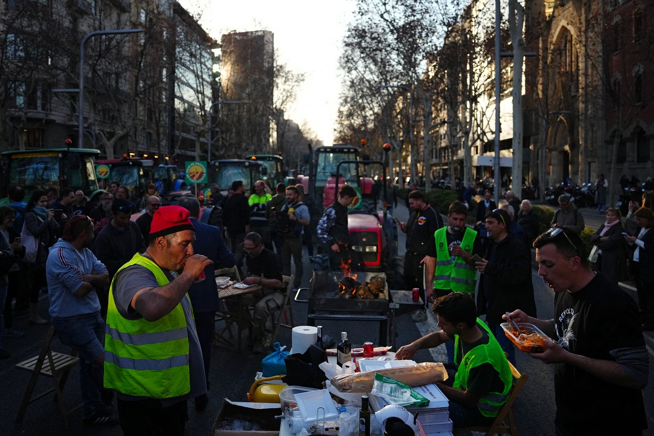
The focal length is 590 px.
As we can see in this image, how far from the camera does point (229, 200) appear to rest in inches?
467

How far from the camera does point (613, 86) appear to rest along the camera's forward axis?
34.8 m

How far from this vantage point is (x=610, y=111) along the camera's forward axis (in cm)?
3712

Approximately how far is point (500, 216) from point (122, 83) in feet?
109

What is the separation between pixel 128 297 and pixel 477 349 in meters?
2.36

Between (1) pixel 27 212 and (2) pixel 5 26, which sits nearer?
(1) pixel 27 212

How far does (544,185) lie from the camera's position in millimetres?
36000

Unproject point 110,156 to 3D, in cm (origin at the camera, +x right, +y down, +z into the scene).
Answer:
(-1055, -301, 2864)

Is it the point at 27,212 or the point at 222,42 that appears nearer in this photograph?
the point at 27,212

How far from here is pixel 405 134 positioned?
48.8 m

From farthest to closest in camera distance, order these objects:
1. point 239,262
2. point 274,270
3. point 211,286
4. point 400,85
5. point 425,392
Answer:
point 400,85
point 239,262
point 274,270
point 211,286
point 425,392

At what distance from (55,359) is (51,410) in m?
0.47

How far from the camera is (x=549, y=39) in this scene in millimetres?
43375

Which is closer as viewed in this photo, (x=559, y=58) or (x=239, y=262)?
(x=239, y=262)

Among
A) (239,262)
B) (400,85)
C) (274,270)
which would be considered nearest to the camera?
(274,270)

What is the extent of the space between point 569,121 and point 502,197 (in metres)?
7.79

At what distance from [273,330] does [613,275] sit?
5342mm

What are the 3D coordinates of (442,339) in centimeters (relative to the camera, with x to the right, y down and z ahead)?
(91, 96, 466)

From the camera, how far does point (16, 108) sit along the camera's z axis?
94.9 feet

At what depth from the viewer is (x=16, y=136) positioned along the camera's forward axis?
3719cm

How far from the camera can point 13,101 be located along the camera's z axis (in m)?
30.3

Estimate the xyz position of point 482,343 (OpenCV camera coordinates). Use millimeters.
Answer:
(1098, 886, 4148)

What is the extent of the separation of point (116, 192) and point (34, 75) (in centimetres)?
1665
